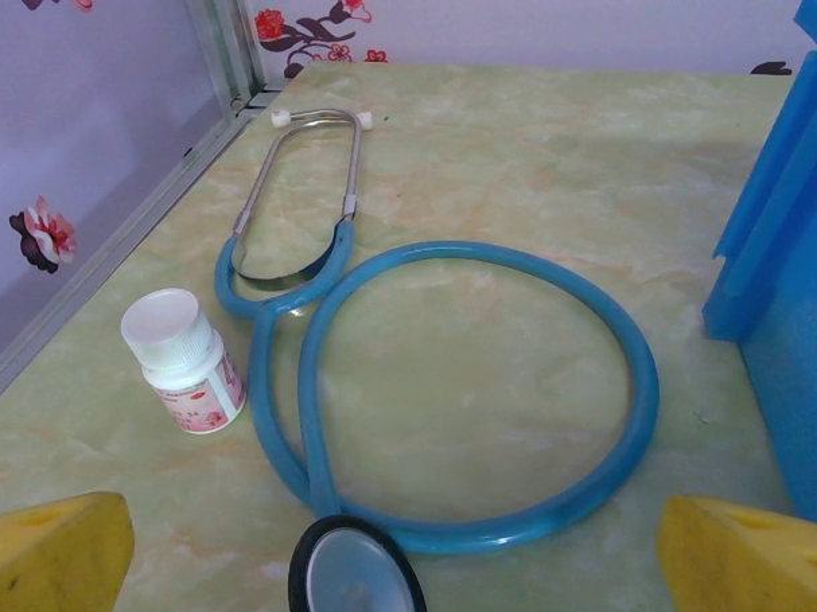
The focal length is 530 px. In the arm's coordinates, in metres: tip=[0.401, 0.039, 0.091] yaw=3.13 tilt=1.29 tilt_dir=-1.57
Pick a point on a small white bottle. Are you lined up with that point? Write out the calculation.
Small white bottle: at (166, 330)
Where the gripper would land if lowered straight down: (409, 608)
Offset right in the picture ≈ -0.074 m
Offset up in the picture ≈ 0.068 m
Picture right, in the arm's axes = (cos(yaw), sin(yaw)) = (cos(3.13), sin(3.13)) = (-1.000, 0.012)
Picture up, in the arm's axes = (-sin(yaw), cos(yaw)) = (-0.012, -1.000)
Move = offset right × picture right + offset up × picture up = -0.074 × (-1.000, 0.012) + 0.068 × (-0.012, -1.000) = (0.073, -0.069) m
Goal = tip + move = (0.401, 0.039) + (0.073, -0.069) = (0.474, -0.030) m
Length of the move = √(0.073² + (-0.069)²) = 0.100 m
Lined up (within 0.02 m)? 0.100 ≥ 0.02, so no
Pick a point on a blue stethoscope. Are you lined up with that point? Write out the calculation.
Blue stethoscope: at (354, 592)
Where the gripper would land if lowered straight down: (409, 608)
Offset right in the picture ≈ -0.014 m
Offset up in the picture ≈ 0.001 m
Picture right, in the arm's axes = (cos(yaw), sin(yaw)) = (cos(3.13), sin(3.13)) = (-1.000, 0.012)
Picture up, in the arm's axes = (-sin(yaw), cos(yaw)) = (-0.012, -1.000)
Move = offset right × picture right + offset up × picture up = -0.014 × (-1.000, 0.012) + 0.001 × (-0.012, -1.000) = (0.014, -0.001) m
Goal = tip + move = (0.401, 0.039) + (0.014, -0.001) = (0.415, 0.038) m
Length of the move = √(0.014² + (-0.001)²) = 0.014 m
Lined up (within 0.02 m)? 0.014 < 0.02, so yes
